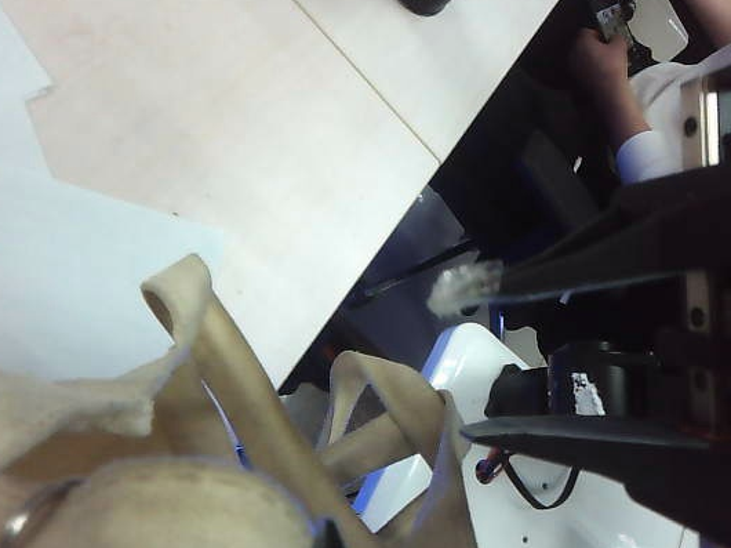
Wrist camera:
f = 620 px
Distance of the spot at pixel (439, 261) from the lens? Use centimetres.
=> Roughly 142.9 cm from the viewpoint.
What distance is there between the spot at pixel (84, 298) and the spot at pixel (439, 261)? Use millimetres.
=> Around 1091 mm.
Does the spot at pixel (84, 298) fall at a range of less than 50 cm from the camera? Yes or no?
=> Yes.
